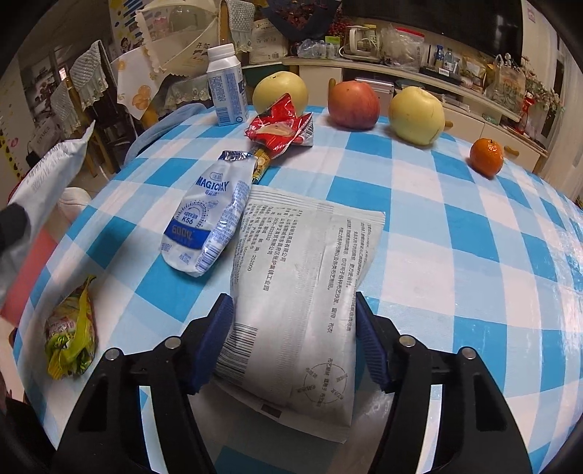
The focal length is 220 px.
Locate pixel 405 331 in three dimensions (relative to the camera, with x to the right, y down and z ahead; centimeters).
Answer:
(6.7, 5.3, 11.4)

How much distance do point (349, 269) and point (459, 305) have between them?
8.7 cm

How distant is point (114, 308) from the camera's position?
0.424 feet

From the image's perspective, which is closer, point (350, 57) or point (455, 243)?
point (455, 243)

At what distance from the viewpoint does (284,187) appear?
0.200 metres

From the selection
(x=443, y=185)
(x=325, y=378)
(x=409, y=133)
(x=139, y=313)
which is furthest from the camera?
(x=409, y=133)

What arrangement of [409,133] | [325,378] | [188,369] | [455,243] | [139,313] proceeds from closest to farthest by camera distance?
[188,369], [325,378], [139,313], [455,243], [409,133]

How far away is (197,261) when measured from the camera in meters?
0.130

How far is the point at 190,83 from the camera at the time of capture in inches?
39.15

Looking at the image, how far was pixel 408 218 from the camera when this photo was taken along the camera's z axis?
0.168m

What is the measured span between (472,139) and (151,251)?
149.7cm

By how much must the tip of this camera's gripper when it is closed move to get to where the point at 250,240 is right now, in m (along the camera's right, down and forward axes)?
(-0.027, -0.037, 0.005)

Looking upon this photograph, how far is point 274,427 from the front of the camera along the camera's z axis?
0.086 metres

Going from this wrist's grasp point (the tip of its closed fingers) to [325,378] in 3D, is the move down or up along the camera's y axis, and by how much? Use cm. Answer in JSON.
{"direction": "down", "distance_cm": 2.8}

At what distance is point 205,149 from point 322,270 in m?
0.240

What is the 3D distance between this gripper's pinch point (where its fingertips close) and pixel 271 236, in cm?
4.2

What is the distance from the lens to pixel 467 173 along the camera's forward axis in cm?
21.0

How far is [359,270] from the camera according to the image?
123mm

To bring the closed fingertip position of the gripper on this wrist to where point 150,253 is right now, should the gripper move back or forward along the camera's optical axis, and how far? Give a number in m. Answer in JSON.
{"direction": "forward", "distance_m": 0.032}

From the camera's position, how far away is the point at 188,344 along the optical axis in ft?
0.232

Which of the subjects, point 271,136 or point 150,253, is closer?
point 150,253

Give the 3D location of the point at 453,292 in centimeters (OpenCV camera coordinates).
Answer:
(11.2, 3.6, 12.4)

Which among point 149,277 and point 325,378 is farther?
point 149,277

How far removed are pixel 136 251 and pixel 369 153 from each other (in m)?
0.260

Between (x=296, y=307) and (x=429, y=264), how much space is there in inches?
4.03

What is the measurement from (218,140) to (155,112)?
1214 mm

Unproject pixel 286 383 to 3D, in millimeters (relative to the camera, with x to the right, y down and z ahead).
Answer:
(-3, 68, 92)
